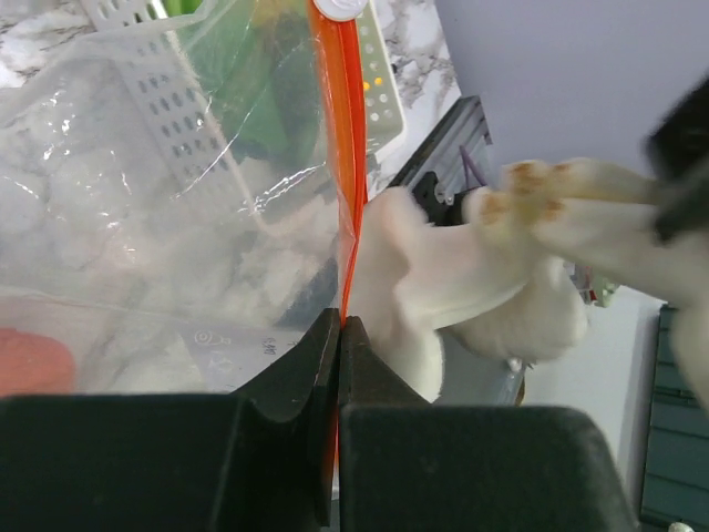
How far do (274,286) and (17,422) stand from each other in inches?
14.62

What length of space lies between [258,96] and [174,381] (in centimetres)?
22.3

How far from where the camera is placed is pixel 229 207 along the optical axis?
32.5 centimetres

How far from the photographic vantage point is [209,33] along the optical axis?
29.4 cm

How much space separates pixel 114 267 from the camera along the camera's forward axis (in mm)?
291

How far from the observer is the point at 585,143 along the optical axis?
0.694 meters

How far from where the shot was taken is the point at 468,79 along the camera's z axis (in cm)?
71.5

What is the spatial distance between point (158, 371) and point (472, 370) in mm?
566

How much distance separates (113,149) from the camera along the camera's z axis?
0.945ft

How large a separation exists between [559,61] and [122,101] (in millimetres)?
601

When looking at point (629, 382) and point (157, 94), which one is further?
point (629, 382)

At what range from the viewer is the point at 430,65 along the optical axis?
2.017 feet

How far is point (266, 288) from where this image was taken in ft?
1.290

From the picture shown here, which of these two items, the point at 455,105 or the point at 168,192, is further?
the point at 455,105

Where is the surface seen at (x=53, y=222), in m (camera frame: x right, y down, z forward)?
(-0.186, -0.030, 0.262)

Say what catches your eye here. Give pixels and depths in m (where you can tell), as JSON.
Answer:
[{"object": "zipper", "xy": [346, 166]}, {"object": "zip-top bag", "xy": [145, 200], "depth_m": 0.306}]

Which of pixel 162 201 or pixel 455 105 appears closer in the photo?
pixel 162 201

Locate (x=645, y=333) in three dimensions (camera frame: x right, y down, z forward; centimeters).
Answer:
(149.4, 32.0, 222.8)
